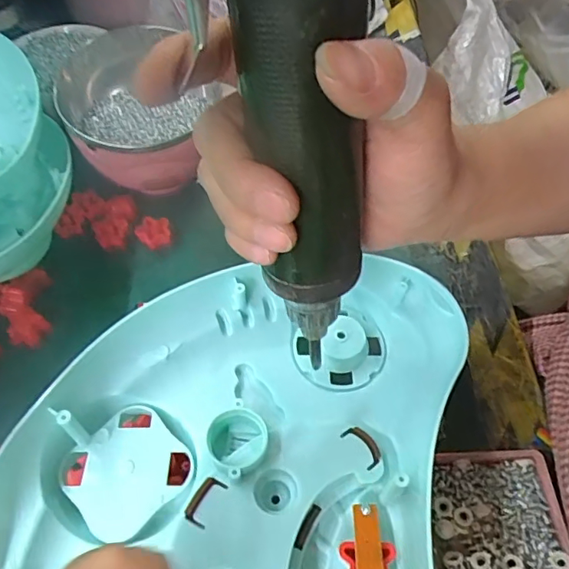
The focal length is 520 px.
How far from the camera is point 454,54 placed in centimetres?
76.4

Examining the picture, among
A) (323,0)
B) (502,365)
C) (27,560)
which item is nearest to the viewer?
(323,0)

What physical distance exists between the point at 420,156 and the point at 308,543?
19.5 cm

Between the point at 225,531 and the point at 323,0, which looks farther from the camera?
the point at 225,531

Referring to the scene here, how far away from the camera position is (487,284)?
0.38 metres

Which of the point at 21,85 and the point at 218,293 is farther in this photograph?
the point at 21,85

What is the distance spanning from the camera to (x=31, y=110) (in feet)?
1.29

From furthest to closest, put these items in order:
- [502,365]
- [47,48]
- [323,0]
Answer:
[47,48] → [502,365] → [323,0]

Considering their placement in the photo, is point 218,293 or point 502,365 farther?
point 502,365

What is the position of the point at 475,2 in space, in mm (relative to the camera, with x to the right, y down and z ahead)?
(290, -429, 794)

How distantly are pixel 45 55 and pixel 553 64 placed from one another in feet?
3.48

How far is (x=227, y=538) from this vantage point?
24.2 cm

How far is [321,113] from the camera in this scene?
157mm

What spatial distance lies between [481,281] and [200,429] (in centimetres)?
23.2

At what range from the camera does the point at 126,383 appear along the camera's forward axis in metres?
0.28

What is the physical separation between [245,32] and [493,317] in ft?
0.95

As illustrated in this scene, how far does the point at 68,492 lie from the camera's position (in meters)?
0.26

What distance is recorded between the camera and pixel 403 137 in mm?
175

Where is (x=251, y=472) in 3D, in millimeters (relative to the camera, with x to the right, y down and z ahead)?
(-17, 93, 258)

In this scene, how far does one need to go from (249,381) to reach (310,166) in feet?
0.52

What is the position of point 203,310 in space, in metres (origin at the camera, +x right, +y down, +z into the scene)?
(-0.046, 0.015, 0.298)

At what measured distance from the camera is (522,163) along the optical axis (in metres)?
0.23

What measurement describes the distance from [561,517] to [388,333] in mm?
133
